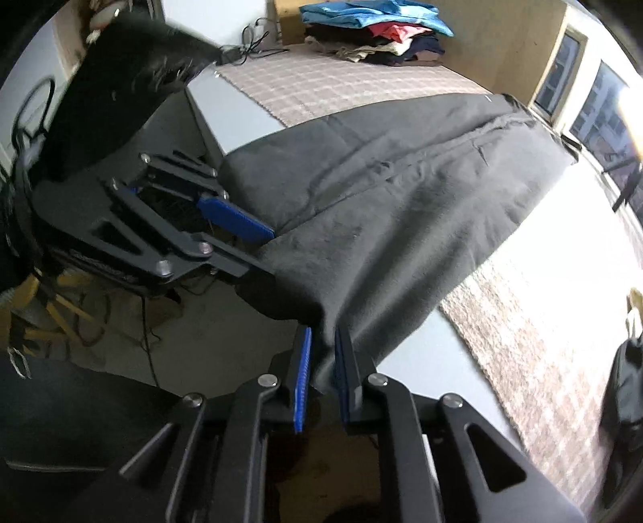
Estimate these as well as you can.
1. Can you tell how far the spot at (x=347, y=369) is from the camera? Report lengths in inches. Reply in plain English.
The photo places the spot at (x=347, y=369) at a depth of 3.3 inches.
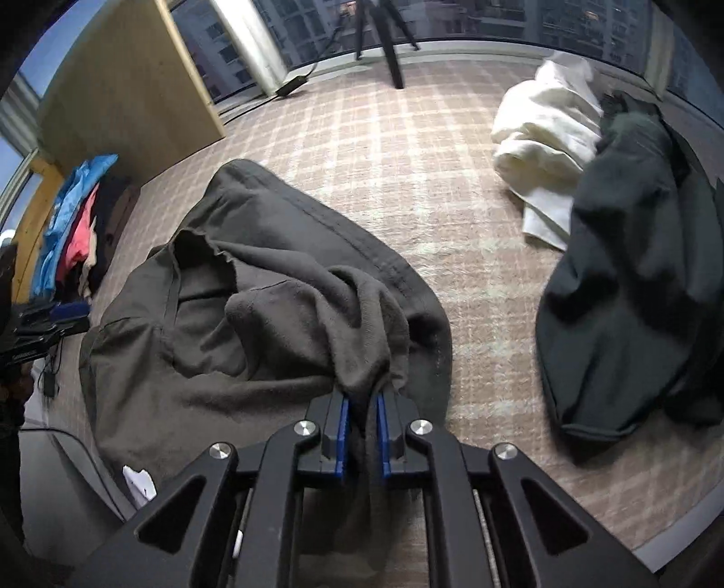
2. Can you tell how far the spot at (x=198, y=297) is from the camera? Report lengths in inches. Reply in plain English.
The photo places the spot at (x=198, y=297) at a depth of 7.9 inches.
